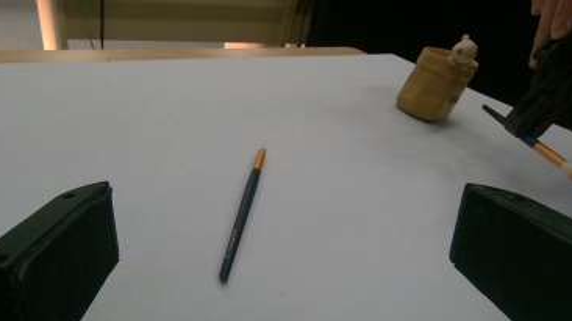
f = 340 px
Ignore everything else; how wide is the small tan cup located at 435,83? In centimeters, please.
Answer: 6.6 cm
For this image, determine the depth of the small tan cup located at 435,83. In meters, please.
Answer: 0.417 m
